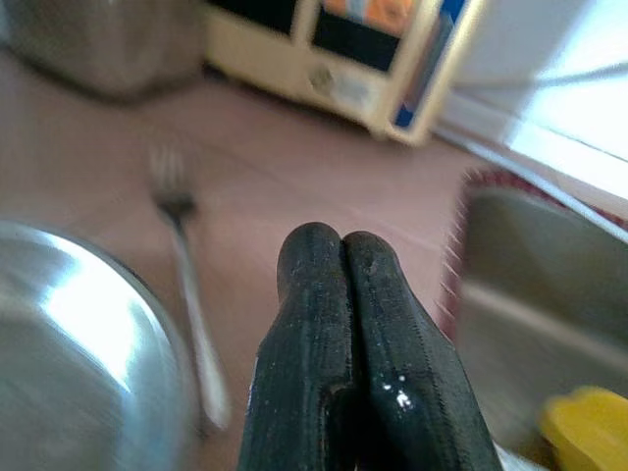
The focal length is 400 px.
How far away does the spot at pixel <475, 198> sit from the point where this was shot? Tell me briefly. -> Measured from the camera, the spot at pixel <475, 198> is 15.3 inches away.
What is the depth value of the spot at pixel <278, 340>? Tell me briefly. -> In camera coordinates, the spot at pixel <278, 340> has a depth of 2.5 inches.
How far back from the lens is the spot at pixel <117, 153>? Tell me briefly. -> In camera coordinates, the spot at pixel <117, 153> has a depth of 10.2 inches.
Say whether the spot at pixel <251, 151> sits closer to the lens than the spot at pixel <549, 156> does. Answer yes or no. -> Yes
